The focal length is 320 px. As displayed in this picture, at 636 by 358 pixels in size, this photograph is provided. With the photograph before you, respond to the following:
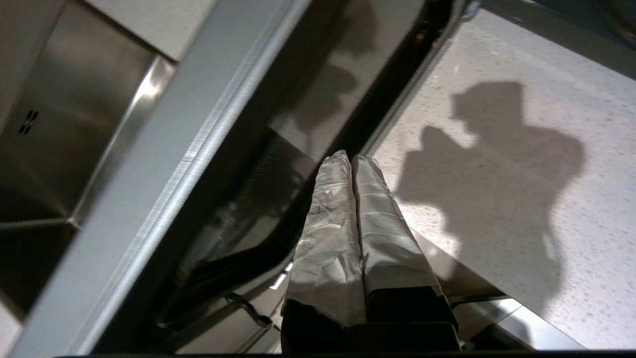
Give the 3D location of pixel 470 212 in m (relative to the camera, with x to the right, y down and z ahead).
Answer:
(0.168, 0.032, 0.364)

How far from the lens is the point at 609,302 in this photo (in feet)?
1.061

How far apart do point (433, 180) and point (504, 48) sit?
0.164 metres

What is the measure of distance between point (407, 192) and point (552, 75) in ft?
0.643

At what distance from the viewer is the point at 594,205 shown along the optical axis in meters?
0.329

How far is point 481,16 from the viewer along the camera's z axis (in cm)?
36.3

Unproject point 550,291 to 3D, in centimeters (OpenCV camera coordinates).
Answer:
(24.2, 11.4, 33.9)

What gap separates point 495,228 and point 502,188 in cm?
4.5

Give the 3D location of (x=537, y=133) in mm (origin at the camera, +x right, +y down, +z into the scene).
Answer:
(232, -54, 345)

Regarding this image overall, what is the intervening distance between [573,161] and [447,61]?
170mm

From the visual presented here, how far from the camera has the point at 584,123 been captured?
0.333 m

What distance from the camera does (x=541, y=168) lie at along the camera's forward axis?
1.128 ft

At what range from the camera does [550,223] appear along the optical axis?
34.0cm

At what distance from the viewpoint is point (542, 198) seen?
34.3cm

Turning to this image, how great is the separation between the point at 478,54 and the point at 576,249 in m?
0.234

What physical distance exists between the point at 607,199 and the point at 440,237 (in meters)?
0.166

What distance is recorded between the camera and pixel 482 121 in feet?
1.189

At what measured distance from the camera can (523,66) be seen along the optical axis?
350mm
